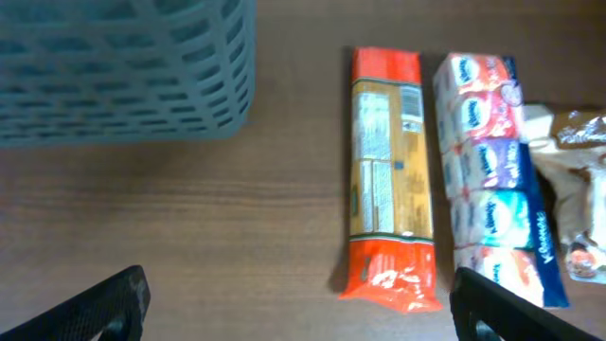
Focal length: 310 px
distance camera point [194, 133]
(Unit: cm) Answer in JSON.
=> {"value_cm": 32.4}
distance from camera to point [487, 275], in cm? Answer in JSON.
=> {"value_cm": 26.9}
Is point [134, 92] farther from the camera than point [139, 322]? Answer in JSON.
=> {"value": true}
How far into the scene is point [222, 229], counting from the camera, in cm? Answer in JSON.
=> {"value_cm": 33.1}
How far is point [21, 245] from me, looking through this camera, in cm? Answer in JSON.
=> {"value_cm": 32.2}
